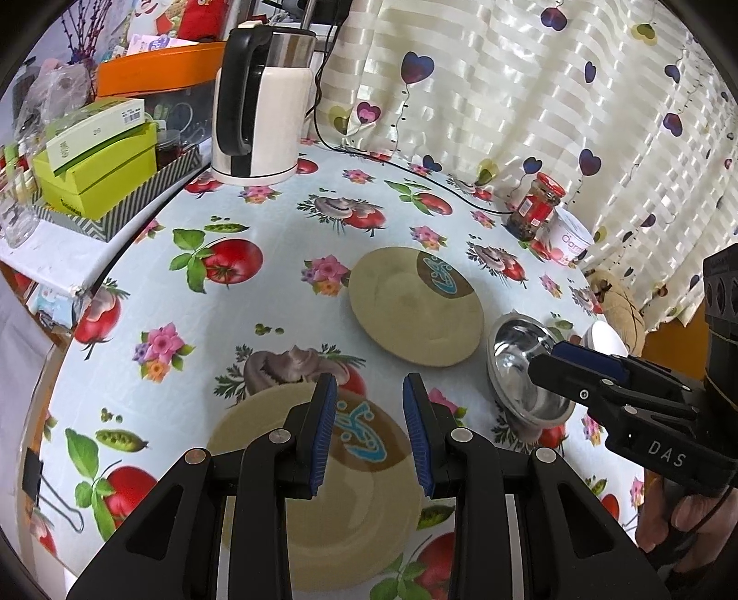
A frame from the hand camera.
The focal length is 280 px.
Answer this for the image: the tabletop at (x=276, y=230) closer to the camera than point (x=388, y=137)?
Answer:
yes
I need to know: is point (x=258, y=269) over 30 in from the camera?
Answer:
no
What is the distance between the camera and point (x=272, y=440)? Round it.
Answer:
0.08 m
